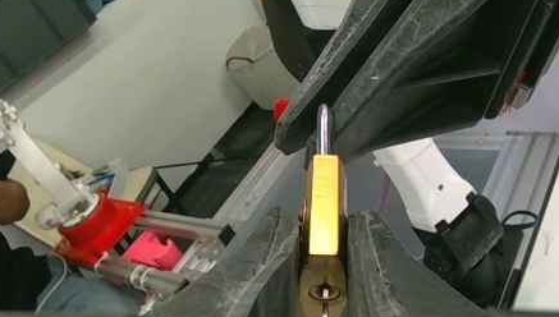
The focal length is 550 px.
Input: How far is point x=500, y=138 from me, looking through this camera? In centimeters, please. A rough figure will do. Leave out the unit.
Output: 85
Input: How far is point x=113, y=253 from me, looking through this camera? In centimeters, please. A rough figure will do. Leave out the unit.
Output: 110
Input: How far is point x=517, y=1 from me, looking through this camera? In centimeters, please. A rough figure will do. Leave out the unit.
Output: 17
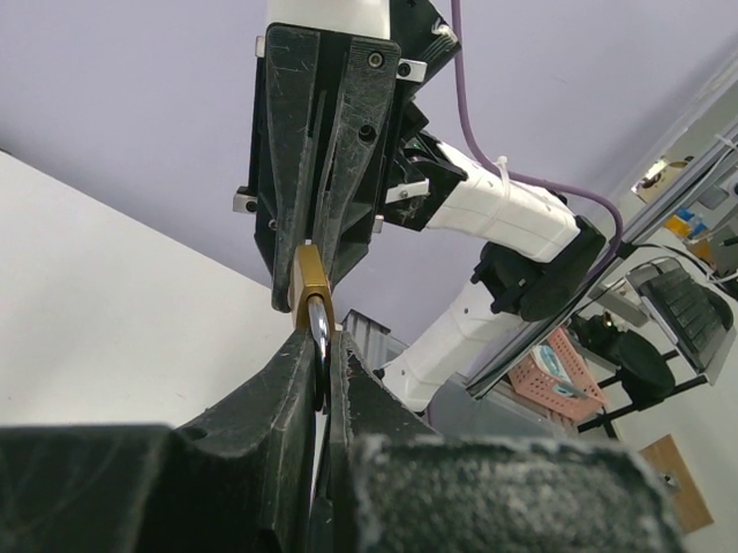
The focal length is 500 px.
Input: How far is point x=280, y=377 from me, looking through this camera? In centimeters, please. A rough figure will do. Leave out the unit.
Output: 10
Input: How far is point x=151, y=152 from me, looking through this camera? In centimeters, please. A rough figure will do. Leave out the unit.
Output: 83
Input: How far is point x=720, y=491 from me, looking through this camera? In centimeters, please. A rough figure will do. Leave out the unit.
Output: 226
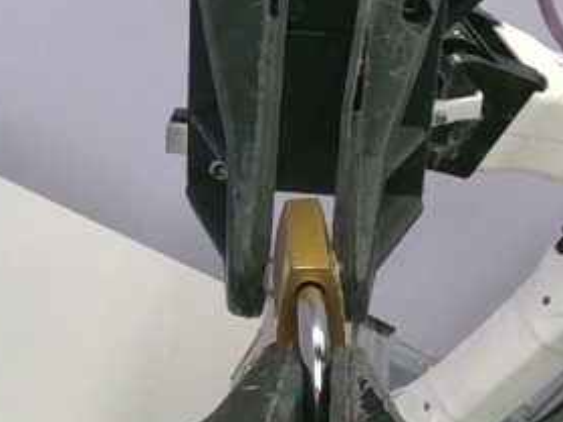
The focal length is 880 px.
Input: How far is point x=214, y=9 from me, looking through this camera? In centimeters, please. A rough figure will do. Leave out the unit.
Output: 22
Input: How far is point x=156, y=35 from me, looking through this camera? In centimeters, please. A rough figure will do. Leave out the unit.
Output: 82
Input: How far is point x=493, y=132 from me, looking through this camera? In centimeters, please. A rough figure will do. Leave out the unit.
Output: 38
